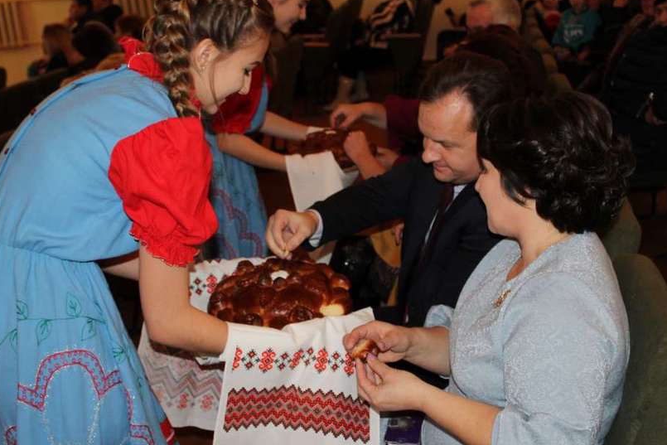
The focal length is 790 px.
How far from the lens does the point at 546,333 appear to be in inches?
49.2

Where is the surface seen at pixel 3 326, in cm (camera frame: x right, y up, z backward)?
(-60, -19, -145)

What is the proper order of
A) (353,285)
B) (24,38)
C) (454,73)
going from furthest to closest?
(24,38)
(353,285)
(454,73)

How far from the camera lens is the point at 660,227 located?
15.8 feet

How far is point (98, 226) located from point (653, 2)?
4.46 meters

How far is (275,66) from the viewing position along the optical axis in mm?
2998

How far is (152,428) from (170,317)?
0.26m

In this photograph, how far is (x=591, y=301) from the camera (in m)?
1.27

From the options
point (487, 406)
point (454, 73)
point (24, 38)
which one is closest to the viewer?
point (487, 406)

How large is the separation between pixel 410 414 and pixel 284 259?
1.65 feet

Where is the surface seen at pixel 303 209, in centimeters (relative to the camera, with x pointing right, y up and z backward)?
(-10, 5, -277)

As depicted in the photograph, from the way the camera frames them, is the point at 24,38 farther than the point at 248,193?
Yes

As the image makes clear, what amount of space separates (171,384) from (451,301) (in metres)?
0.75

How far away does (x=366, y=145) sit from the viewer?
2.90 metres

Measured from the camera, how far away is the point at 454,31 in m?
9.03

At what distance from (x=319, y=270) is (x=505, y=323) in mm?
712

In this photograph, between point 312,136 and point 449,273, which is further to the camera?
point 312,136

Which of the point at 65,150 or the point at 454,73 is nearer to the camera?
the point at 65,150

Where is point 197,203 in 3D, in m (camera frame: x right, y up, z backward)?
(-0.23, 0.03, -1.36)

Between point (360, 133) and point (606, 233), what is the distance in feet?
3.74

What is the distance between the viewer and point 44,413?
1447mm

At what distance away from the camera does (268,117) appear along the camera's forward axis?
316 centimetres

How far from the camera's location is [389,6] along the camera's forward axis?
344 inches
